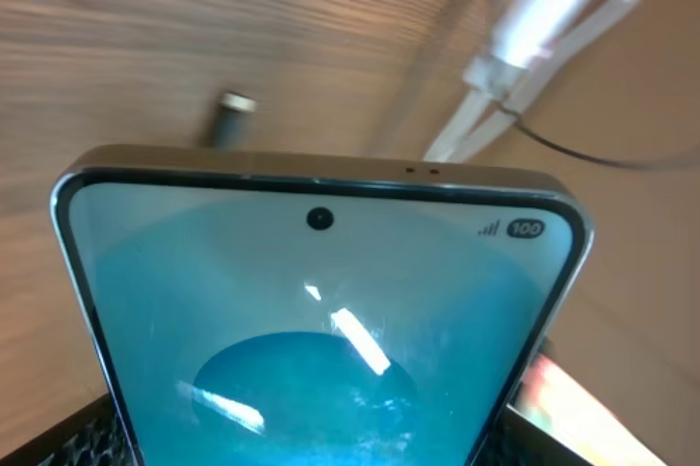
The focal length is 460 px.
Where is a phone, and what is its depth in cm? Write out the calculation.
Pixel: (321, 294)
Edge pixels: (87, 323), (535, 347)
Apparent size = √((535 - 87)² + (347 - 323)²) = 449 px
Actual size ≈ 6.9 cm
Depth = focal length · actual size / apparent size = 460 · 6.9 / 449 = 7.1 cm
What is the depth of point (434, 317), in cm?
6.8
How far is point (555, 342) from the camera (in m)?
0.814
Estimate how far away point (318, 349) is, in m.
0.072
